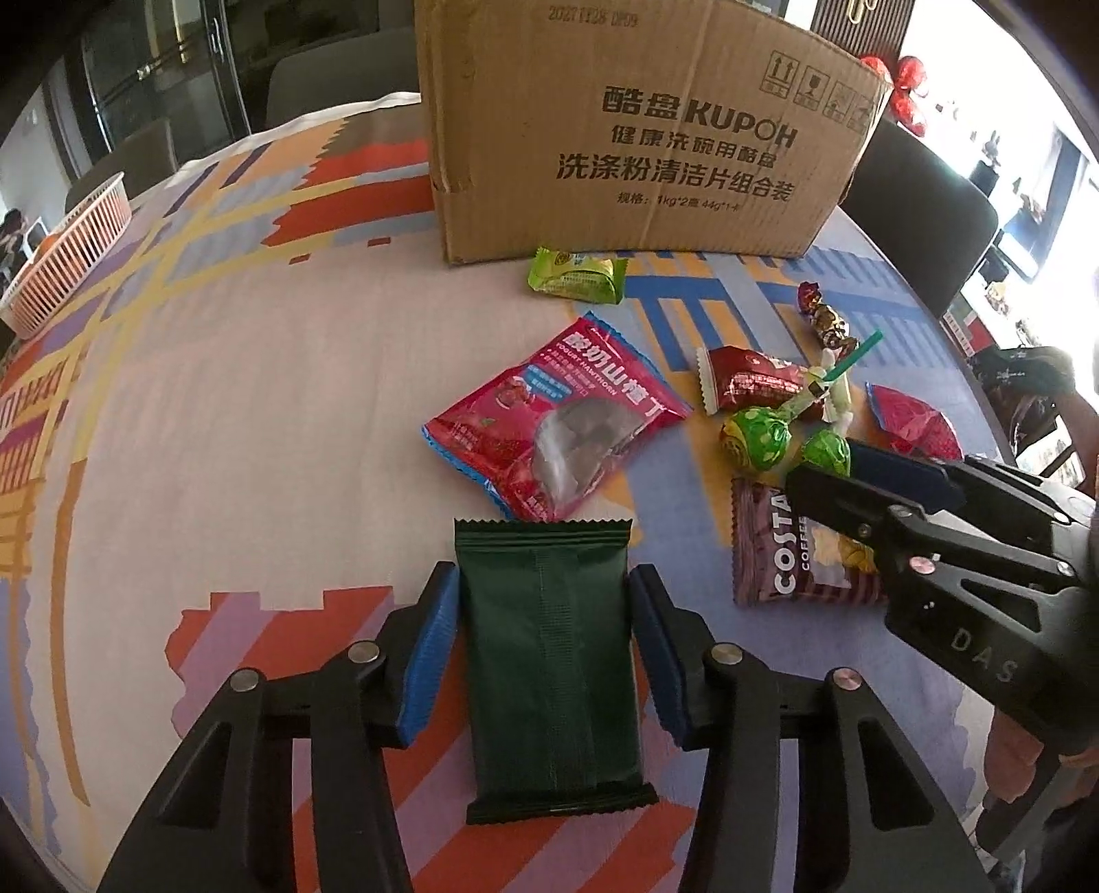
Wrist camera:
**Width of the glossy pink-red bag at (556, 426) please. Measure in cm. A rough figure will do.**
5 cm wide.

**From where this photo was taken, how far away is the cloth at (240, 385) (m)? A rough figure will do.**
That's 0.15 m.

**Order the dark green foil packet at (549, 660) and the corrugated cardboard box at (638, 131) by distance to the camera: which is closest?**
The nearer one is the dark green foil packet.

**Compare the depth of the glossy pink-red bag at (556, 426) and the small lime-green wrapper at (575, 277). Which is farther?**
It would be the small lime-green wrapper.

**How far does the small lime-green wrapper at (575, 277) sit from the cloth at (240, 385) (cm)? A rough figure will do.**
Close to 16 cm.

